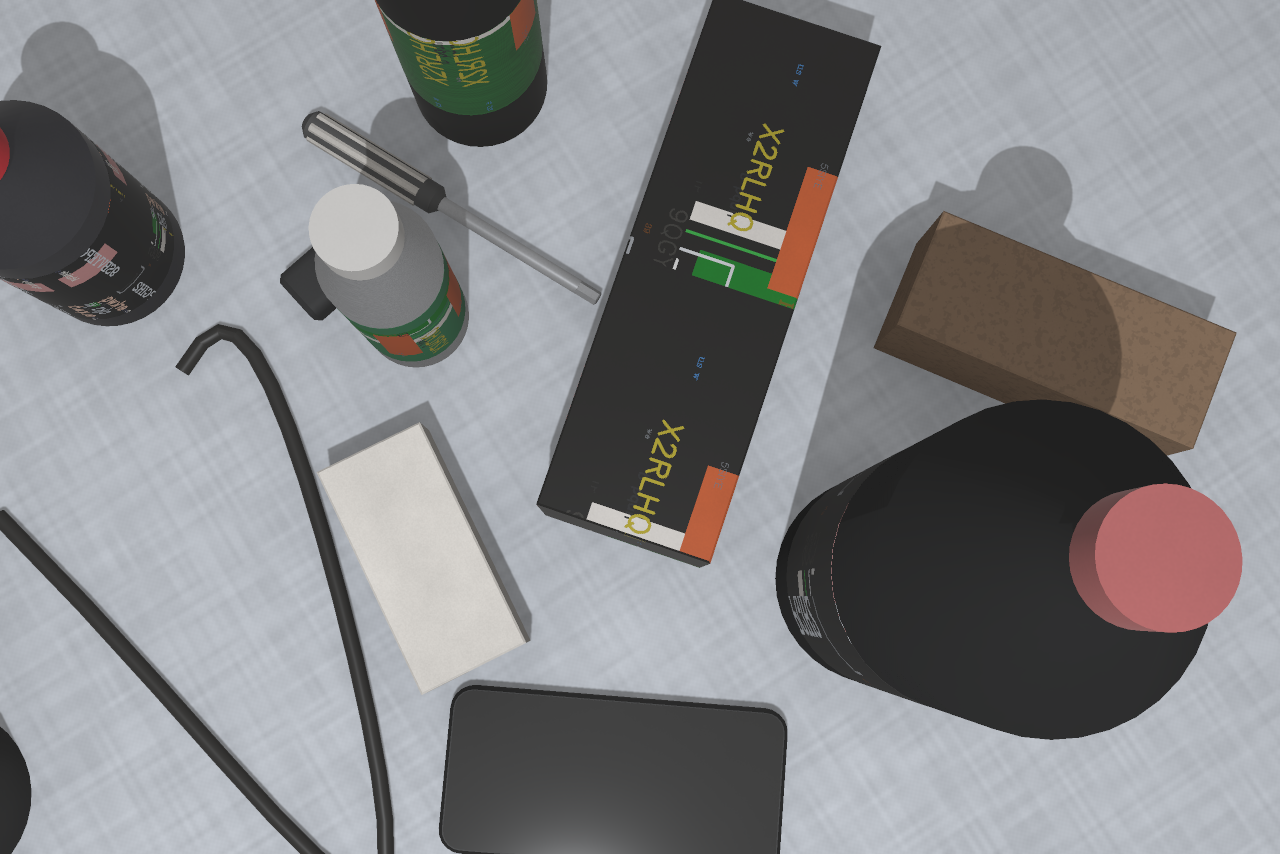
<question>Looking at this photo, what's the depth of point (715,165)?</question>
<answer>53.1 cm</answer>
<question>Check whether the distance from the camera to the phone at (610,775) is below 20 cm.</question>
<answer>nope</answer>
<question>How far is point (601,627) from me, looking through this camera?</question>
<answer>57.7 cm</answer>
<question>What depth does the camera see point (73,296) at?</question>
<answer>53.5 cm</answer>
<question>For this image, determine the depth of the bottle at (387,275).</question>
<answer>46.9 cm</answer>
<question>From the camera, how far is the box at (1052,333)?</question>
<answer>54.2 cm</answer>
